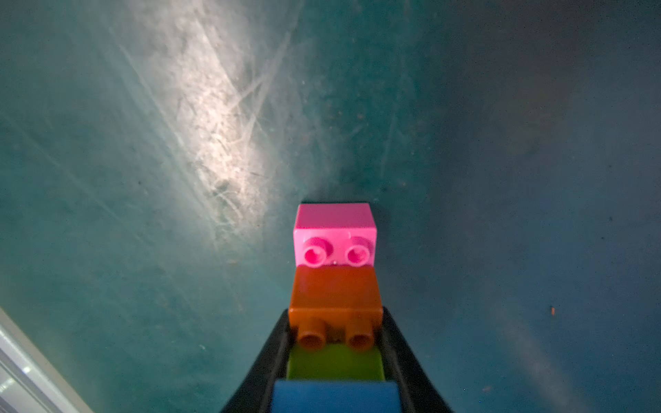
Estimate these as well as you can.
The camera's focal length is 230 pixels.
Q: How wide is the lego at column 334, row 228, for grasping purposes? Answer in a sentence.
A: I'd say 3.2 centimetres.
Q: Give the depth of the lego at column 334, row 228 relative to the camera. Tell me briefly.
A: 8.7 centimetres or so.
Q: If I'm looking through this camera, how far away is the lime green brick at column 334, row 363? Tell me briefly.
A: 7.3 centimetres.
